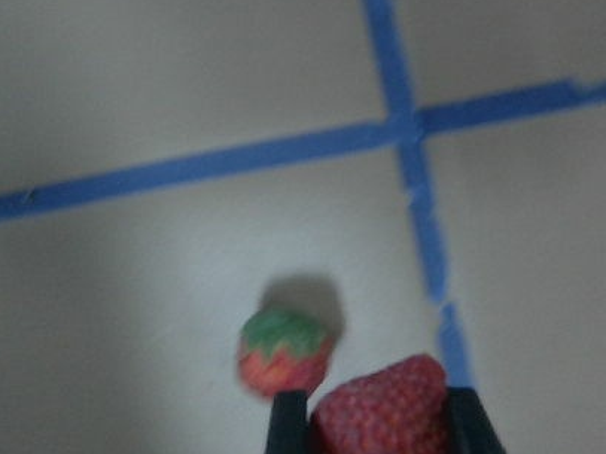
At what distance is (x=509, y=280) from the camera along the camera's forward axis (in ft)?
0.755

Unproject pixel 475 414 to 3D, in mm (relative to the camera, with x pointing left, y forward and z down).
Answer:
(-36, 145, 39)

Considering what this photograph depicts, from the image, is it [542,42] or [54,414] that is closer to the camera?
[542,42]

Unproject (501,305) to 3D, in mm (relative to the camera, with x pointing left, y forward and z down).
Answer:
(-67, 233, 26)

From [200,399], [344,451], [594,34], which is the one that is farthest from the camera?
[200,399]

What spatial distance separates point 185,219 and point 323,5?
88 mm

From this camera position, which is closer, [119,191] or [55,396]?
[119,191]

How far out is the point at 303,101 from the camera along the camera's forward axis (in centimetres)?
22.6

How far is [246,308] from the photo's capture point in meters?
0.251

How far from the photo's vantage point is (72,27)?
23.4 cm

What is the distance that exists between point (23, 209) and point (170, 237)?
57 millimetres

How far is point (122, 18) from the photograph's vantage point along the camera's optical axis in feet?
0.754

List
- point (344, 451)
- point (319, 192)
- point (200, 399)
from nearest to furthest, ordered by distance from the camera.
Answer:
point (344, 451) → point (319, 192) → point (200, 399)

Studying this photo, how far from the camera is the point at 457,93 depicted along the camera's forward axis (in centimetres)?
21.6

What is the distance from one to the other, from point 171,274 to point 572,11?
0.161 m

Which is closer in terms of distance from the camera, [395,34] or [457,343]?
[395,34]

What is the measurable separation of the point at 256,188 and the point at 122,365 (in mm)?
89

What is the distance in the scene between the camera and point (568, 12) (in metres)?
0.204

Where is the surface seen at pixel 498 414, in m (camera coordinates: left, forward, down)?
(-0.068, 0.244, 0.065)

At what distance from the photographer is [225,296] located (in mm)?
251

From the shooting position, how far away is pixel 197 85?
23.1cm

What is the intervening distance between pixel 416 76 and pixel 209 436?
0.508ft

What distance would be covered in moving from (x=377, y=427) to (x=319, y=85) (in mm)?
122
